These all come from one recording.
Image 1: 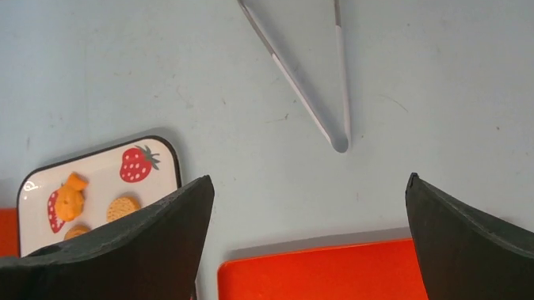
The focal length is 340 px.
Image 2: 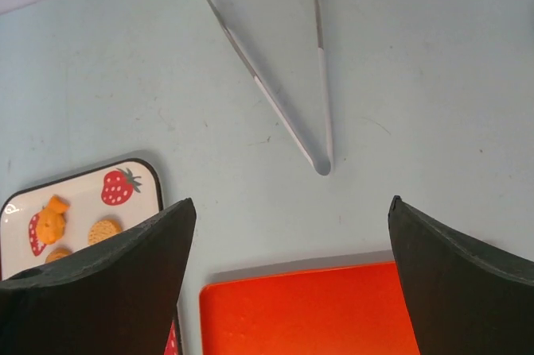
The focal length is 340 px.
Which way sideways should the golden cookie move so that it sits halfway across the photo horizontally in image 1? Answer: right
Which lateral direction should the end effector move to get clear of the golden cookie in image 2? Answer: right
